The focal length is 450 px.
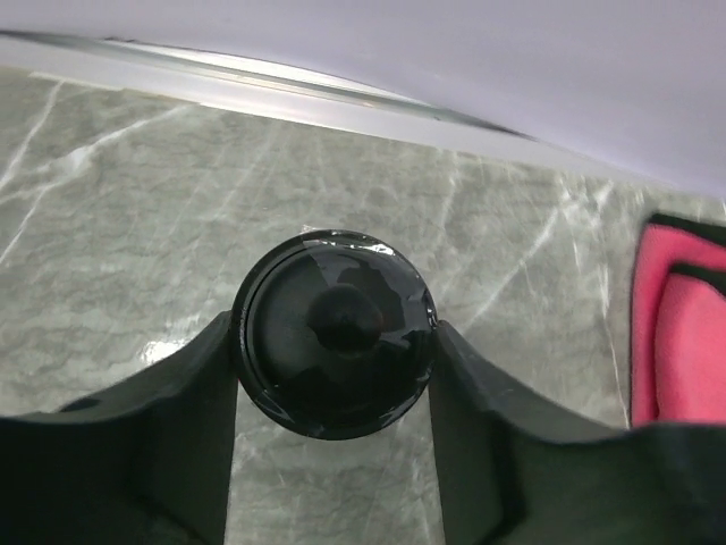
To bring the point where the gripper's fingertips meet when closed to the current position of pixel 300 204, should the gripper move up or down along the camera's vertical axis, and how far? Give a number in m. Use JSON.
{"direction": "up", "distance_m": 0.057}

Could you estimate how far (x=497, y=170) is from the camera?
27.3 cm

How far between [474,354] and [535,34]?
22.9cm

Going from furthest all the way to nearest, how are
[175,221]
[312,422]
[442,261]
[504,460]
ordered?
[442,261], [175,221], [312,422], [504,460]

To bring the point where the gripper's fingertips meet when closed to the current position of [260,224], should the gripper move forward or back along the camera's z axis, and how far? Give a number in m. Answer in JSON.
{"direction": "forward", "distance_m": 0.094}

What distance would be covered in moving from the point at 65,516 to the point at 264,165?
211mm

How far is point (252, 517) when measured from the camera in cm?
21.7

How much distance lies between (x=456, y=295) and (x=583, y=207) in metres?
0.105

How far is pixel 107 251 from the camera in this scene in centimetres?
22.7

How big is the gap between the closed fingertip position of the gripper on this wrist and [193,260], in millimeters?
121

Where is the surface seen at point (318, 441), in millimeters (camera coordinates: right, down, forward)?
(-22, 85, 229)

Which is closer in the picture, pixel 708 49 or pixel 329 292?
pixel 329 292

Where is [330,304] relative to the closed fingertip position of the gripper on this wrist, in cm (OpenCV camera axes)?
(-0.3, -0.9, -1.9)

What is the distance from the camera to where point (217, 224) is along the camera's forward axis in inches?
9.41

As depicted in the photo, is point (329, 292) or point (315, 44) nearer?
point (329, 292)

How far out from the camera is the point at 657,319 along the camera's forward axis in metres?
0.252

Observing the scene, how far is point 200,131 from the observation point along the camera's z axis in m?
0.246

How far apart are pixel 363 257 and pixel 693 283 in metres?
0.216

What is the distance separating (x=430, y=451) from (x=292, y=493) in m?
0.075

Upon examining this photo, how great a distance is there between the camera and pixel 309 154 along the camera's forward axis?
0.254 meters

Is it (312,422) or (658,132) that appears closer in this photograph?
(312,422)

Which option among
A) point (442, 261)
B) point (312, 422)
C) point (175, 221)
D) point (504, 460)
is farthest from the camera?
point (442, 261)

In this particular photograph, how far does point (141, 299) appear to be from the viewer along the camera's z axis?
226mm

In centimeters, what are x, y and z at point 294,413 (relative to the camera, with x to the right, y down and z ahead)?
(-1.9, 4.0, 12.8)

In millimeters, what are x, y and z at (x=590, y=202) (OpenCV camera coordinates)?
(145, -46, 280)

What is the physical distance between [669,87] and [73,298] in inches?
13.34

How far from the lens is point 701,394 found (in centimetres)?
24.1
